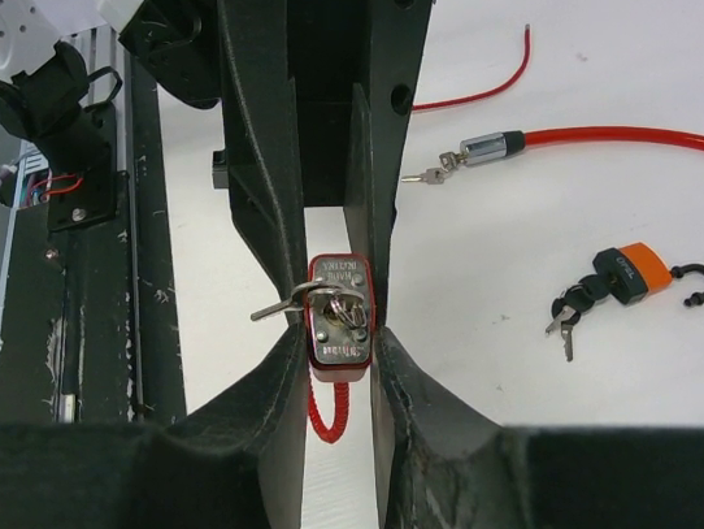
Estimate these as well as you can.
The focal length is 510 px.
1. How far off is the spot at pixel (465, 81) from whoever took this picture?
587 mm.
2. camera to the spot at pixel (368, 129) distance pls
171 mm.
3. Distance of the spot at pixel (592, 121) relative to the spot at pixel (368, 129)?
445 mm.
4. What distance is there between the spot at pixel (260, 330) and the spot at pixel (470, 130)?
304 mm.
